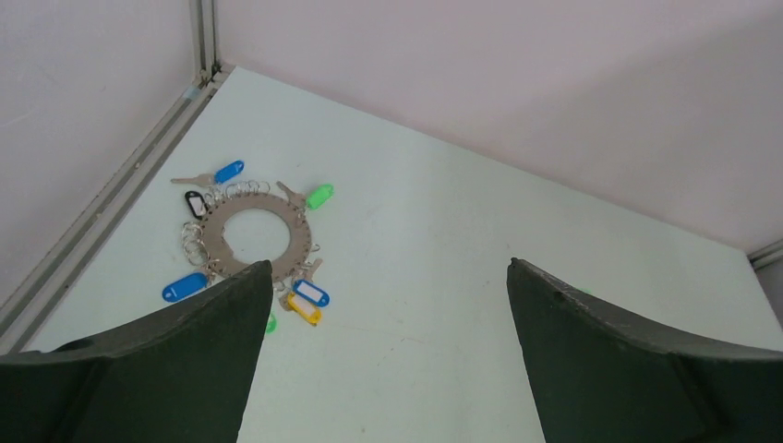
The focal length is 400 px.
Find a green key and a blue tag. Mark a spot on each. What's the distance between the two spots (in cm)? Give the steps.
Green key: pixel (321, 194), depth ~ 56.5 cm
Blue tag: pixel (232, 170), depth ~ 54.5 cm
Gap across the image ~ 12.4 cm
Depth gap = 56.5 - 54.5 = 2.0 cm
Straight-line distance = sqrt(gap across the image**2 + depth gap**2) = sqrt(12.4**2 + 2.0**2) = 12.6 cm
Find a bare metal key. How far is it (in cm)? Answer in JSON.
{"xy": [202, 180], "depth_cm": 53.5}
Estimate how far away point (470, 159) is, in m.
0.737
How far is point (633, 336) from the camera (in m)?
0.080
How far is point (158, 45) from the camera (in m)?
0.549
